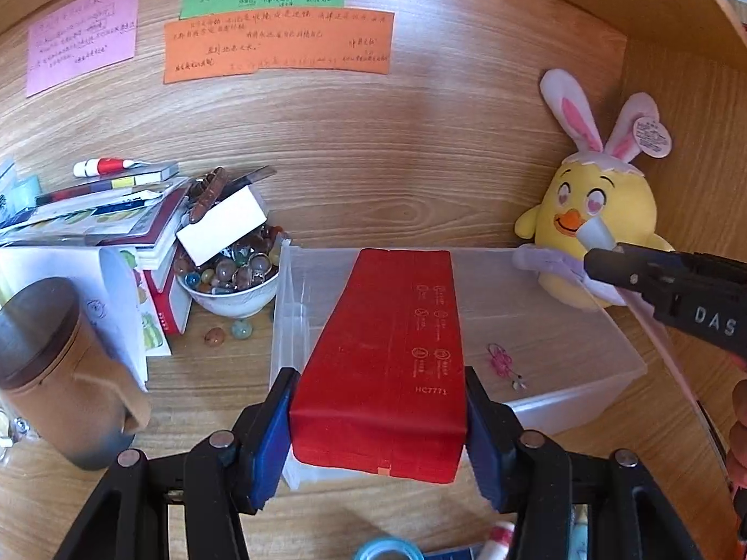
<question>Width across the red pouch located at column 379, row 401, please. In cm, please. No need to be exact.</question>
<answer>5 cm, roughly.</answer>
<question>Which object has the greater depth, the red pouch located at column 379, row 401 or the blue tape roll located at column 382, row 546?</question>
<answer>It would be the blue tape roll.</answer>
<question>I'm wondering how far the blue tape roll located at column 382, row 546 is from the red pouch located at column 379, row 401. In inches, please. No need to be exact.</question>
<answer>Straight line: 5 in.</answer>
